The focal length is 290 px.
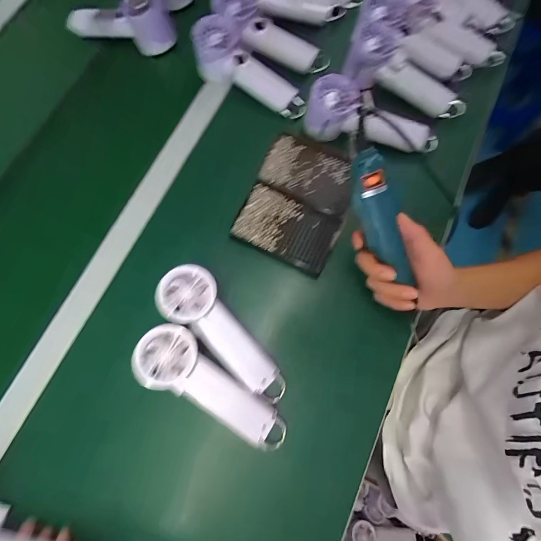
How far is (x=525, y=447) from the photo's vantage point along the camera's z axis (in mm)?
247

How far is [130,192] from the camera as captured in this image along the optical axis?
782mm

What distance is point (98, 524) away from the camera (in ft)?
1.212

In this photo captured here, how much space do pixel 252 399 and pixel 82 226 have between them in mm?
735

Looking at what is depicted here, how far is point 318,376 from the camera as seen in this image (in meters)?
0.519

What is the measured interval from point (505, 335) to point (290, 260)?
27.9 cm

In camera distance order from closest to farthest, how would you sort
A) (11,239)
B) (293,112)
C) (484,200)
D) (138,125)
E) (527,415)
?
(527,415)
(293,112)
(138,125)
(11,239)
(484,200)

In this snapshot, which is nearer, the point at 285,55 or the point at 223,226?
the point at 285,55

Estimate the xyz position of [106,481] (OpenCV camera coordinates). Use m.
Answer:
(-0.226, 0.291, 0.405)

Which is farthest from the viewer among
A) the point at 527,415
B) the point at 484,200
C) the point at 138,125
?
the point at 484,200

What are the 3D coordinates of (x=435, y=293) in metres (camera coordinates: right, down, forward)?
(0.200, 0.028, 0.356)

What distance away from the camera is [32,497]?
0.356 metres

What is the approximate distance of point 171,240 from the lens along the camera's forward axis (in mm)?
862

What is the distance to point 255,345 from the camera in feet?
1.177

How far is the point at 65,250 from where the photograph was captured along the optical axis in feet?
2.733

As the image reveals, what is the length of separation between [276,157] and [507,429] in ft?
1.358

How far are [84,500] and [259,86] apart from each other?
2.110 feet

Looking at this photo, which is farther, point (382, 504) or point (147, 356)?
point (382, 504)

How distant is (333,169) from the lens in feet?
1.417

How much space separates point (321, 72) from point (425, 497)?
0.652m

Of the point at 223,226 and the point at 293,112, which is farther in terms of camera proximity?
the point at 223,226

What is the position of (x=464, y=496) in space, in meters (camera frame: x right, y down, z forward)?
(0.186, 0.217, 0.282)

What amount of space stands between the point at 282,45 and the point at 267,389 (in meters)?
0.524
